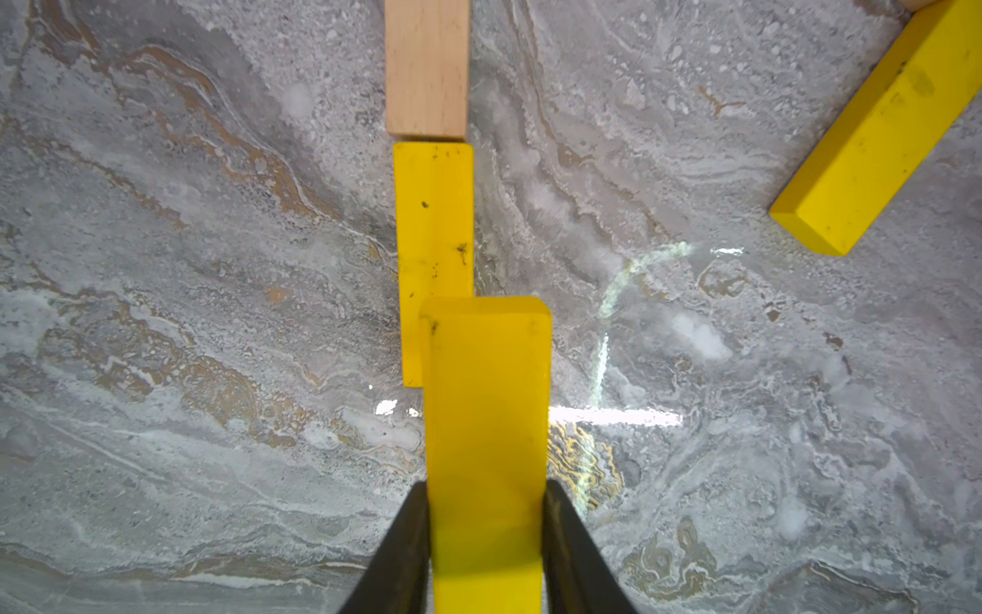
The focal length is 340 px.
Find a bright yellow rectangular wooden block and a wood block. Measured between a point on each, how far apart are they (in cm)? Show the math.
Bright yellow rectangular wooden block: pixel (434, 167), depth ≈ 12.7 cm
Wood block: pixel (427, 26), depth ≈ 11.9 cm
Offset in the image plane ≈ 4.2 cm
Depth offset = 12.7 - 11.9 = 0.8 cm
Total distance = sqrt(offset in the image plane^2 + depth offset^2) = sqrt(4.2^2 + 0.8^2) = 4.3 cm
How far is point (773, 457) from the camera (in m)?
0.17
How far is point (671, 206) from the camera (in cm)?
14.7
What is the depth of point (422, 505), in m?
0.08
